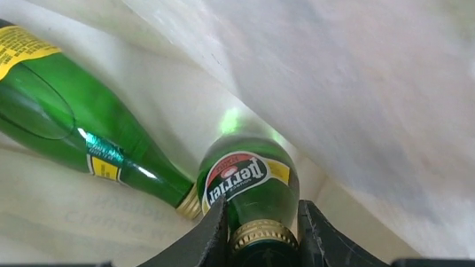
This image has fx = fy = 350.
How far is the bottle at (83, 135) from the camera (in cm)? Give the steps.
Actual size ≈ 5.9 cm
Edges: (67, 165), (109, 90)
Size in pixels = √((109 − 67)² + (165 − 90)²) = 86 px
Depth = focal length × actual size ÷ size in pixels = 350 × 5.9 ÷ 86 = 24.0 cm
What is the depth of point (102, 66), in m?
0.267
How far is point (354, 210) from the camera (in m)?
0.323
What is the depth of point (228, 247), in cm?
11.5
